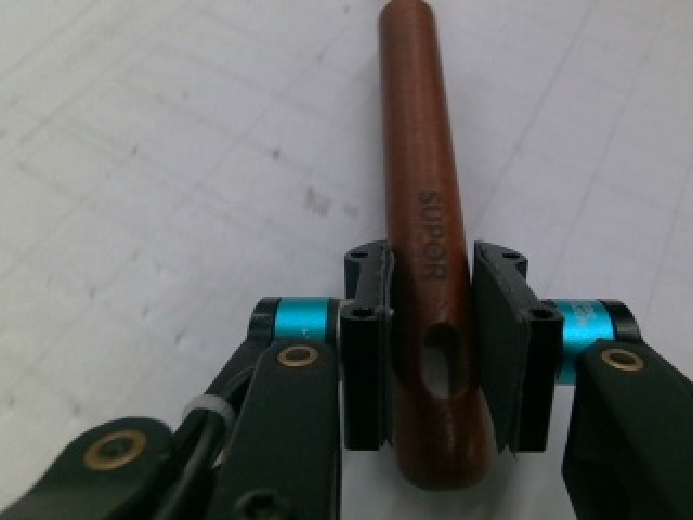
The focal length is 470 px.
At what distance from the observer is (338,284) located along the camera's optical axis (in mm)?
119

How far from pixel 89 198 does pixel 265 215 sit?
0.160 ft

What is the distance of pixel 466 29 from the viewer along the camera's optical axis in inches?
6.35

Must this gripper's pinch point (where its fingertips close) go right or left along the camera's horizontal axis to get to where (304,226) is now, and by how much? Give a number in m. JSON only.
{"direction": "left", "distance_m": 0.030}

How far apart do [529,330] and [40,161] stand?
0.14 m

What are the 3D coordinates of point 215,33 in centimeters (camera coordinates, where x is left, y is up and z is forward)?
(4.4, 7.7, 16.4)

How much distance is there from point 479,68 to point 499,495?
0.13m

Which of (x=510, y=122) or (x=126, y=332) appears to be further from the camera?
(x=510, y=122)

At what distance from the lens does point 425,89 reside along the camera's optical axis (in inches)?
4.30

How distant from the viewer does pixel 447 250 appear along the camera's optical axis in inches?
3.60

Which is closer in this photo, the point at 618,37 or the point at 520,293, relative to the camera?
the point at 520,293

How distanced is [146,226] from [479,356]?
0.305 ft

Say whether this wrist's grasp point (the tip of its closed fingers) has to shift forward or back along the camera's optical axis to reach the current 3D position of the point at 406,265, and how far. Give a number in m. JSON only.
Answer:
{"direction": "back", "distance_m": 0.020}

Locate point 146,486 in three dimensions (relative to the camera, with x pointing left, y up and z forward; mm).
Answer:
(21, -24, 52)

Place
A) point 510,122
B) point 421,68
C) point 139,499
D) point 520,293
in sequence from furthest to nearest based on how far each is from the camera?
1. point 510,122
2. point 421,68
3. point 520,293
4. point 139,499

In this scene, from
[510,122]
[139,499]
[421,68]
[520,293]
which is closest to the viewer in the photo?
[139,499]

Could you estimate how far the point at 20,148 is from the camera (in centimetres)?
14.3

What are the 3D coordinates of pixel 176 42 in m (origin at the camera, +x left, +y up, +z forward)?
(0.057, 0.073, 0.162)

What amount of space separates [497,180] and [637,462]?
9.5 centimetres

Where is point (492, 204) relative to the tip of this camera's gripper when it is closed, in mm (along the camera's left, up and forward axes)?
(-21, 23, 15)

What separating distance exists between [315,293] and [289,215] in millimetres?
24

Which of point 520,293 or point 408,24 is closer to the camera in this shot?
point 520,293

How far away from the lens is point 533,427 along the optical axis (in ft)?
0.23

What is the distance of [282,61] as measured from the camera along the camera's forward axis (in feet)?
0.51

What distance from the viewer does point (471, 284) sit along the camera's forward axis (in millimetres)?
91

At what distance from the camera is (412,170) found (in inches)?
3.89

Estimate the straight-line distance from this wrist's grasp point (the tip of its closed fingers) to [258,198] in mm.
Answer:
53
